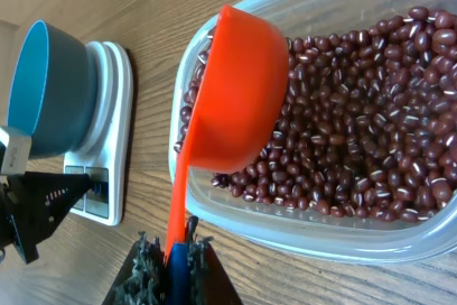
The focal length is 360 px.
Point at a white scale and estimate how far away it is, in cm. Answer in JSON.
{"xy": [99, 157], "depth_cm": 42.3}
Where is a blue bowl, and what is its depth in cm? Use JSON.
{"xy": [54, 91], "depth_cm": 36.2}
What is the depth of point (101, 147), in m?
0.42
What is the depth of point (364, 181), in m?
0.16
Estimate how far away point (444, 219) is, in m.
0.10
